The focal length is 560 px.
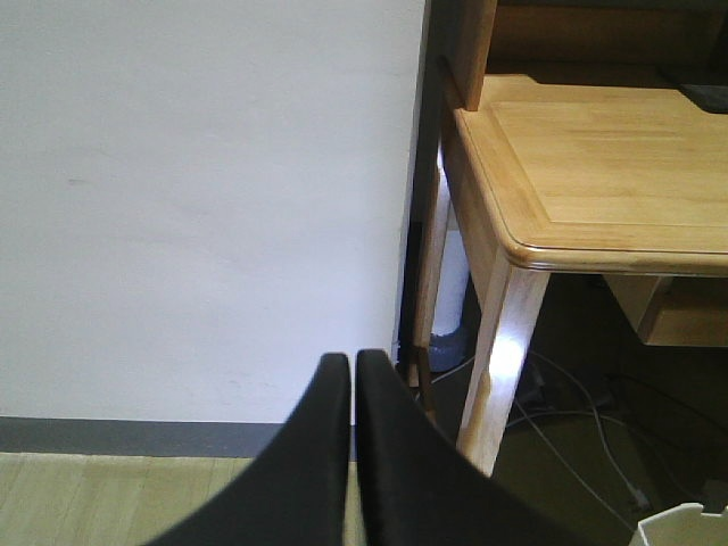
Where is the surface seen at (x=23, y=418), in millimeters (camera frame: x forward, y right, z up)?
(1089, -632, -326)

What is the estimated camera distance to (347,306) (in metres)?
0.922

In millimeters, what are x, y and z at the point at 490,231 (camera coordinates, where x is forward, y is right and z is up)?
(553, 136, 17)

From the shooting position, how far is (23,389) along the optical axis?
1041 mm

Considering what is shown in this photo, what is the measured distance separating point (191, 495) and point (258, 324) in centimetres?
40.4

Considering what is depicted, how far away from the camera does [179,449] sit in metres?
1.149

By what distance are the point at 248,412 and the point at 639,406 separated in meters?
0.802

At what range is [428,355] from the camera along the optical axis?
126.6 centimetres

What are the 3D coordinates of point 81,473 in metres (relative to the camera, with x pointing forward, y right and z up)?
(1.117, -0.533, -0.444)

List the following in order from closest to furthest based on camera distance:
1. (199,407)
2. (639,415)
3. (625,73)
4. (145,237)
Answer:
(625,73)
(145,237)
(199,407)
(639,415)

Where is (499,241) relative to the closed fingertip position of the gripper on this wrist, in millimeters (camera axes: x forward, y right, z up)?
(410, 138, 37)

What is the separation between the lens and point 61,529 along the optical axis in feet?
3.364

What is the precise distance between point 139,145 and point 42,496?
29.71 inches

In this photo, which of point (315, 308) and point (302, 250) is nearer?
point (302, 250)

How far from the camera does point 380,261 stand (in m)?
0.867

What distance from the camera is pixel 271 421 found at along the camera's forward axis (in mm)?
1103

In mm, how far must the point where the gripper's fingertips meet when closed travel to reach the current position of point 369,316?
821

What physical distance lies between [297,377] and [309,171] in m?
0.426

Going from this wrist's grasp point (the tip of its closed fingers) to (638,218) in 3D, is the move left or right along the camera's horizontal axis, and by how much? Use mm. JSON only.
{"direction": "right", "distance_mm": 249}

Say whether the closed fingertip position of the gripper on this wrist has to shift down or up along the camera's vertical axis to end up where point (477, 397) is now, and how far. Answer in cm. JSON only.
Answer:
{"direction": "down", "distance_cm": 12.9}

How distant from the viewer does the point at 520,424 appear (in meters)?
1.128

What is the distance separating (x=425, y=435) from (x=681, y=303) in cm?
54.0

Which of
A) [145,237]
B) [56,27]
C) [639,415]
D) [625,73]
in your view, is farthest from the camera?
[639,415]

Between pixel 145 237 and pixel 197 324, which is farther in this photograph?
pixel 197 324

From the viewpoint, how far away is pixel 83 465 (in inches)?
44.54

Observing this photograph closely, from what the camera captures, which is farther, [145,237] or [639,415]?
[639,415]

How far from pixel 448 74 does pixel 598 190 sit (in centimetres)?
36.3
